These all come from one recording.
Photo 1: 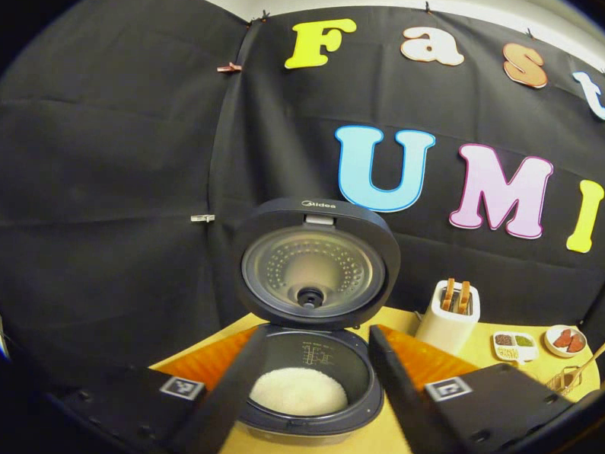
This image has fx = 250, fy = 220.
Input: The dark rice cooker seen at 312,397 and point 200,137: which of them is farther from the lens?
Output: Point 200,137.
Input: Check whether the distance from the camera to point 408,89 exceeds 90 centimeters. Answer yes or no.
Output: No.
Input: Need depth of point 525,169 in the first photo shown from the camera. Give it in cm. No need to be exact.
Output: Approx. 49 centimeters.
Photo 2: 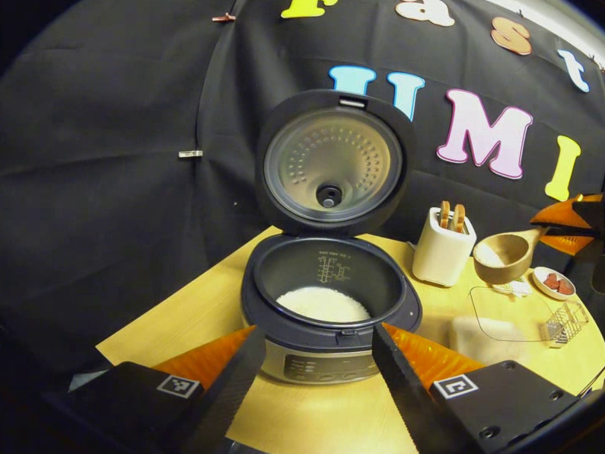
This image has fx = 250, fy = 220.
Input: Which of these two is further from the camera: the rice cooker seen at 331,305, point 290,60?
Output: Point 290,60.
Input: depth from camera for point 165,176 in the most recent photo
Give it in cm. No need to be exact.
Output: Approx. 77 centimeters.
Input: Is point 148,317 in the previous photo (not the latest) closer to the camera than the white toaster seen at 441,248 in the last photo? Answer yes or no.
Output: No.
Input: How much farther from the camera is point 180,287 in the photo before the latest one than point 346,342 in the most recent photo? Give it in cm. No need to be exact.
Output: 66 centimeters.
